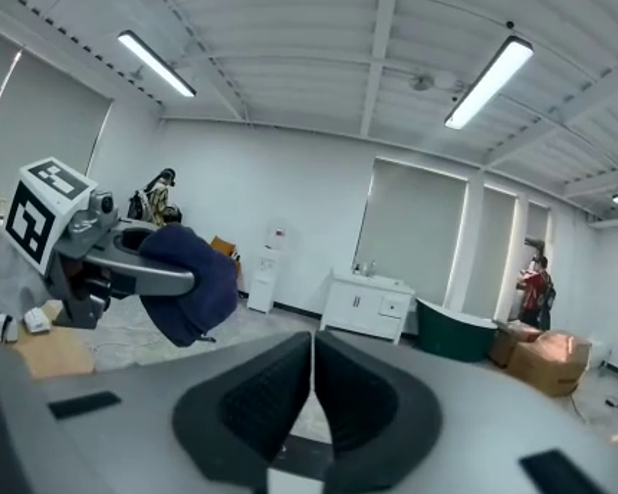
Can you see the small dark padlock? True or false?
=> false
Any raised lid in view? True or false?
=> false
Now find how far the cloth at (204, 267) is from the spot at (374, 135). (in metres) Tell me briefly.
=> They're about 3.09 m apart.
